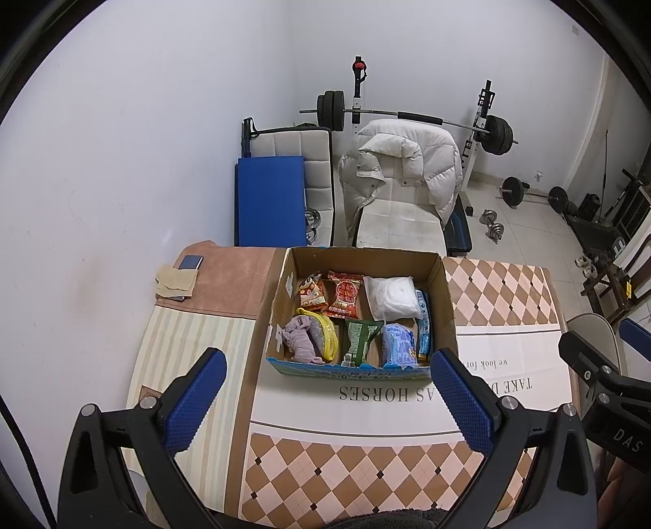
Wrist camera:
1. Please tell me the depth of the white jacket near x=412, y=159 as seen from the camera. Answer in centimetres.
107.0
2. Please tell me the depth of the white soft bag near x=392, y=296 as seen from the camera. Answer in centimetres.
52.9
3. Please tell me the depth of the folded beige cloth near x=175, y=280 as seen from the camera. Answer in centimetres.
64.1
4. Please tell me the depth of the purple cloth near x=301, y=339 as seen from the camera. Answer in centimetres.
49.4
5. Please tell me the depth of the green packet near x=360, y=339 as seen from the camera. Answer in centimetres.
48.5
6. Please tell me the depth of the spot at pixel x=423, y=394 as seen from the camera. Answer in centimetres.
46.5
